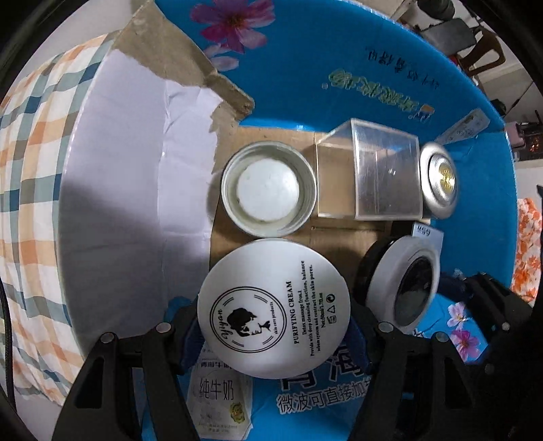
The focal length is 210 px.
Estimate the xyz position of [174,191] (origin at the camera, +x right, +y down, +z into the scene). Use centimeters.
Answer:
(-6.4, -2.5, 12.3)

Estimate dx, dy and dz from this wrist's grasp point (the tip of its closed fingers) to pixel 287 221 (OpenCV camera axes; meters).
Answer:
(0.010, -0.041, 0.010)

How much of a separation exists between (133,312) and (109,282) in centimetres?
2.8

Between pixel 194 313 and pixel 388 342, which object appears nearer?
pixel 388 342

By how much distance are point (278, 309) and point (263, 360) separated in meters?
0.028

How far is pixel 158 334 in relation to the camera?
7.0 cm

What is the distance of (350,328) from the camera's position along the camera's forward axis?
87 mm

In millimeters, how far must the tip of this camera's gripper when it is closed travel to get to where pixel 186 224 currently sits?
73

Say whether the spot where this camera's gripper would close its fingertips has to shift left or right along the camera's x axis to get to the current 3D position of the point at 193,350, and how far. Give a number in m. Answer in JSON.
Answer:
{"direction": "left", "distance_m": 0.035}

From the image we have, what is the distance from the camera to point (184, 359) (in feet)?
0.212

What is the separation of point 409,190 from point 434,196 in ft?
0.116

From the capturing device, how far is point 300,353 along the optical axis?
0.270 ft

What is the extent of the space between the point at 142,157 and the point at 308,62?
0.118 meters

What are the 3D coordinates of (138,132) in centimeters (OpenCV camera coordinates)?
(-6.9, -5.0, 8.1)

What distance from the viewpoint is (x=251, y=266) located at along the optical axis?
82mm

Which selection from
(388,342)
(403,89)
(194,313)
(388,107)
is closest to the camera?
(388,342)

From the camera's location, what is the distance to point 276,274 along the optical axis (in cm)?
8.3

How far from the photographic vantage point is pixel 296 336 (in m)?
0.083

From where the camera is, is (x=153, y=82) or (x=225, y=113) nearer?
(x=153, y=82)

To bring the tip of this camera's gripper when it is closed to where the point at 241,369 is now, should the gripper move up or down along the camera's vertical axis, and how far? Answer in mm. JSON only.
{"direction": "down", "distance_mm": 32}

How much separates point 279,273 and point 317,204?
103 millimetres

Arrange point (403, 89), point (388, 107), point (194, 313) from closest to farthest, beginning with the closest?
point (194, 313), point (403, 89), point (388, 107)

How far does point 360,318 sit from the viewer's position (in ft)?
0.275

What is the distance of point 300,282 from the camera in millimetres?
84

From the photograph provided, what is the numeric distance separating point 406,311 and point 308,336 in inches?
2.86

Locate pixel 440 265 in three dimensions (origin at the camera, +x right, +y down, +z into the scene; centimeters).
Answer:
(20.0, 4.2, 18.8)

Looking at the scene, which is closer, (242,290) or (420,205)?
(242,290)
